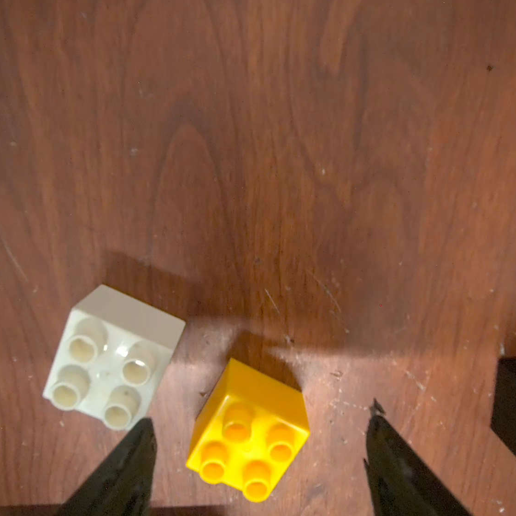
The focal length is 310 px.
To keep the yellow brick @ (252, 433) from colliding with the white brick @ (114, 353), which sideways direction in the image should it not be moved, left or right? Left.
Going left to right through the image, is the yellow brick @ (252, 433) the first of the white brick @ (114, 353) and the yellow brick @ (252, 433) you would count? No.
